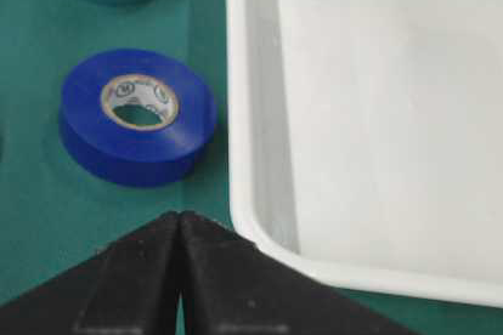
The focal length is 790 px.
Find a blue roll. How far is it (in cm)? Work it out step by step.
Location: (148, 149)
Edges: (61, 110), (215, 126)
Apparent size = √((215 − 61)² + (126 − 110)²) = 155 px
True size ≈ 7.3 cm
Depth = focal length × true size / apparent size = 790 × 7.3 / 155 = 37.2 cm
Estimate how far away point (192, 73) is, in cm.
39.7
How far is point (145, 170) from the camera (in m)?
0.358
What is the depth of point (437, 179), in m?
0.408
